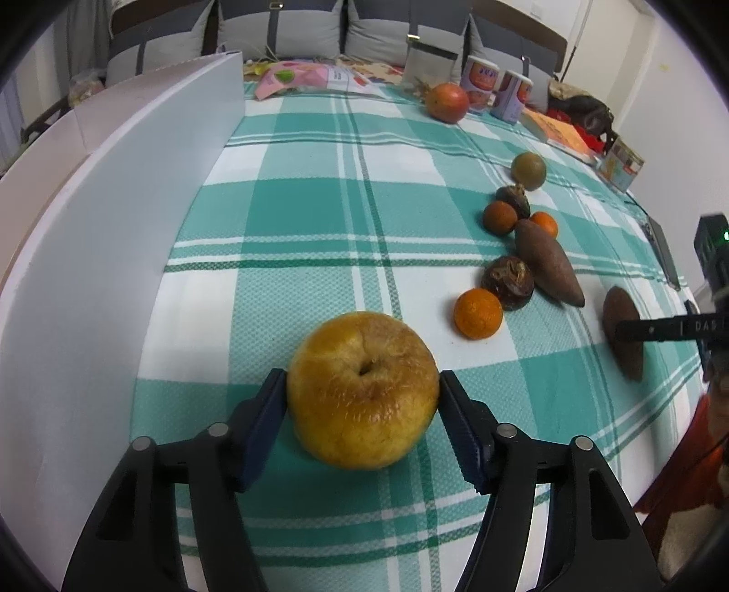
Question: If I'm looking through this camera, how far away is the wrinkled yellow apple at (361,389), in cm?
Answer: About 9.1 cm.

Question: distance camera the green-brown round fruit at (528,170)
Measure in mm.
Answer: About 268 mm from the camera.

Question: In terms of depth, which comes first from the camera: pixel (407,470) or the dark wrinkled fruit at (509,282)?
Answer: Closer: pixel (407,470)

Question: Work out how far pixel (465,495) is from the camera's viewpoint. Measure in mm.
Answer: 116 mm, roughly.

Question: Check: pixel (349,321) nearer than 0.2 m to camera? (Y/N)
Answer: Y

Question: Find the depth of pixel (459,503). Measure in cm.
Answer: 11.3 cm or so.

